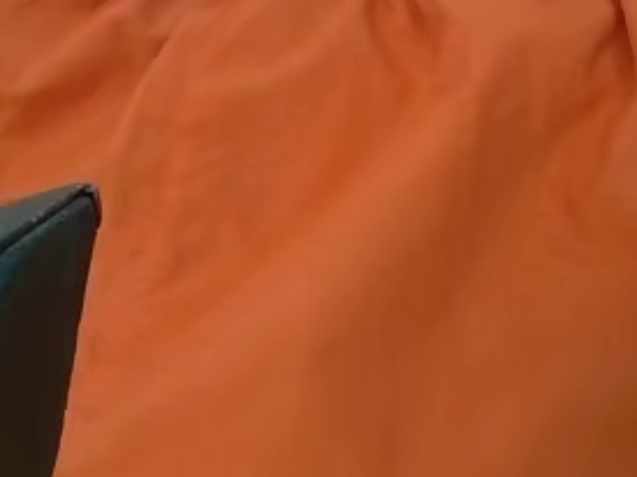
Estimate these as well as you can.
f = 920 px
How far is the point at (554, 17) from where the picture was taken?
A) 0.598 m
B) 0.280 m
B) 0.280 m
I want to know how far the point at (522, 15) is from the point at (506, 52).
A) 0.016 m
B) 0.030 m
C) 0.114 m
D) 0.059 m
A) 0.016 m
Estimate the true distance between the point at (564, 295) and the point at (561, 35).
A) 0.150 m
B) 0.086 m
B) 0.086 m
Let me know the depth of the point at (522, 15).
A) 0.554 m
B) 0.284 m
B) 0.284 m
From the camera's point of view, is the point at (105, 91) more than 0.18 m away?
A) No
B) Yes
B) Yes
